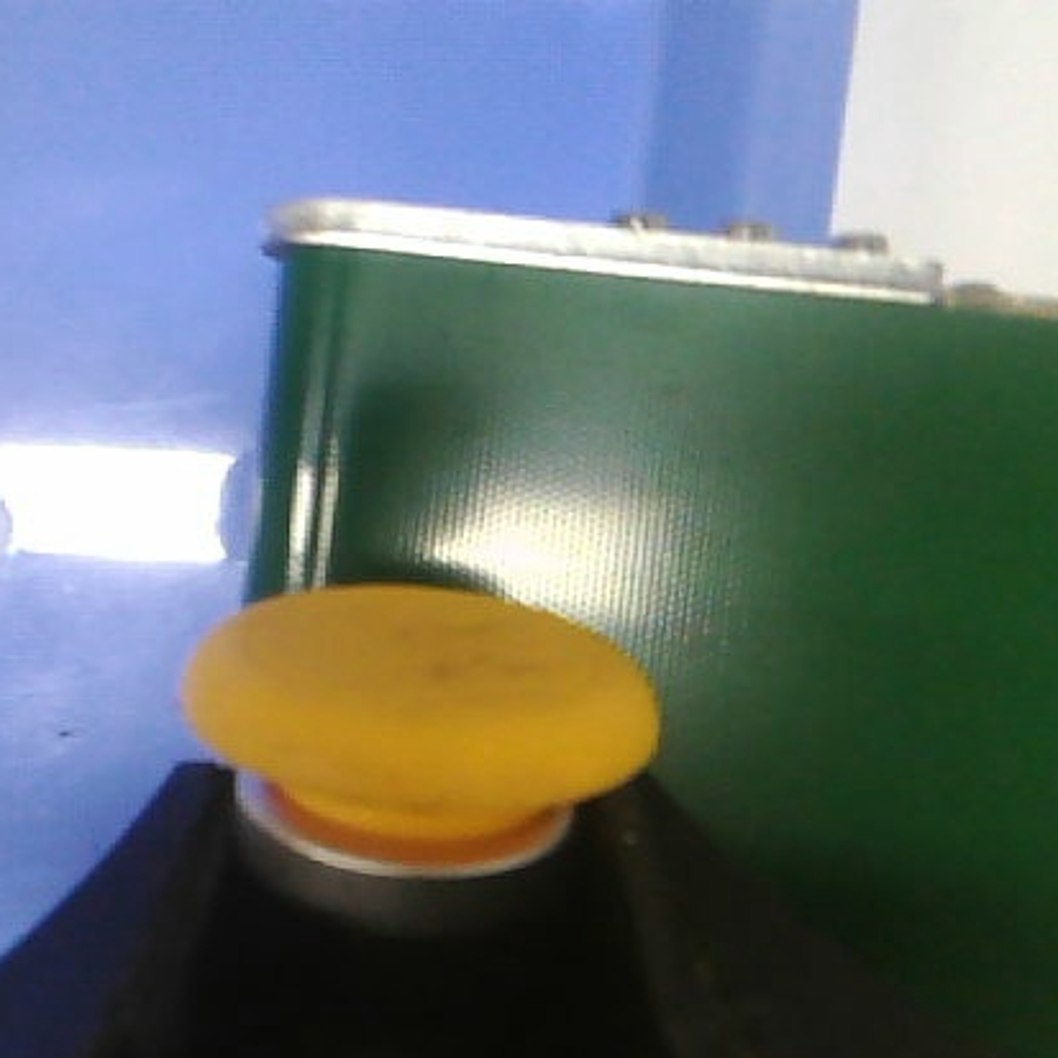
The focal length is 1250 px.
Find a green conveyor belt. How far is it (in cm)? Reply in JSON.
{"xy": [813, 744], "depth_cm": 15.7}
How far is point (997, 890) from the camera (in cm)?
15.9
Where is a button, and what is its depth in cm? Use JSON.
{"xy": [418, 698], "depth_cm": 10.9}
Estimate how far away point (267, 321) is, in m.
0.218
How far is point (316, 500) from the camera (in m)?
0.157
